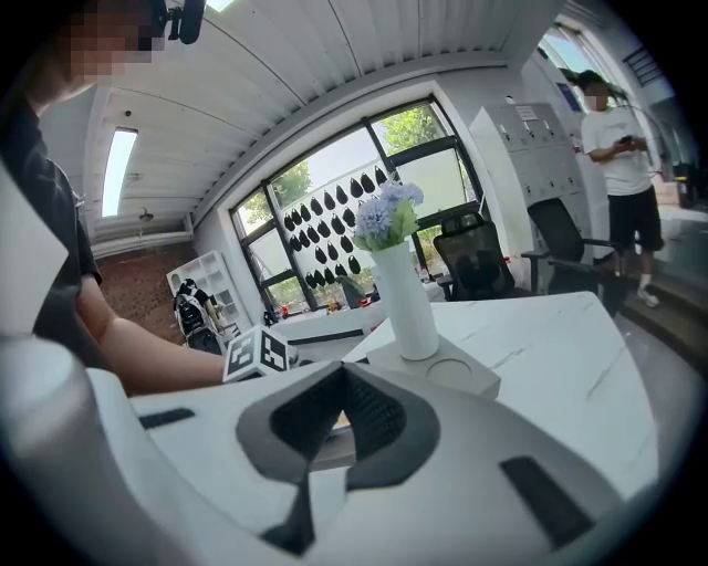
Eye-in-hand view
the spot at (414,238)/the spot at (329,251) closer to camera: The spot at (414,238).
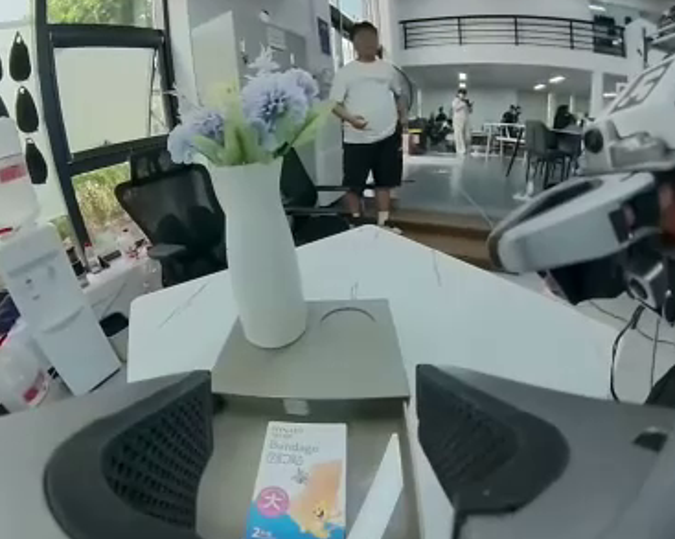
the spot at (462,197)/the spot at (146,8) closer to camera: The spot at (146,8).
